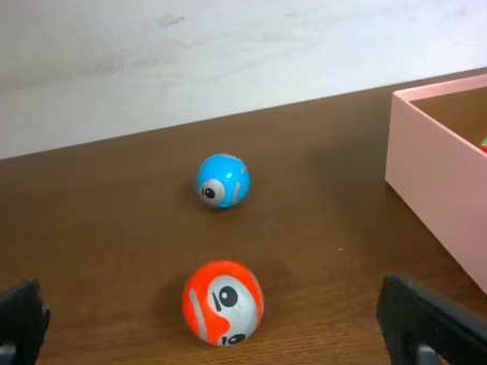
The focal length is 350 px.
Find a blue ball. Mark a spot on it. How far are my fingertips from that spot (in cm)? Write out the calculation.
Where the fingertips would meet: pixel (212, 295), depth ≈ 9.5 cm
Blue ball: pixel (222, 174), depth ≈ 36.6 cm
Forward = object depth − fingertip depth = 36.6 − 9.5 = 27.1 cm
Right of the fingertips ≈ 0.8 cm
Down from the fingertips ≈ -3.0 cm
Distance = √(forward² + right² + down²) = √(27.1² + 0.8² + (-3.0)²) = 27.3 cm
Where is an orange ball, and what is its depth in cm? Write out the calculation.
Position in the image: (222, 305)
Edges: (204, 266), (241, 340)
Span in pixels = √((241 − 204)² + (340 − 266)²) = 83 px
Real span ≈ 5.4 cm
Distance = focal length × real span / span in pixels = 350 × 5.4 / 83 = 22.8 cm
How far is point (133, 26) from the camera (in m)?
0.54
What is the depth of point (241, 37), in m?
0.56
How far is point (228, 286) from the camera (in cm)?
22.8
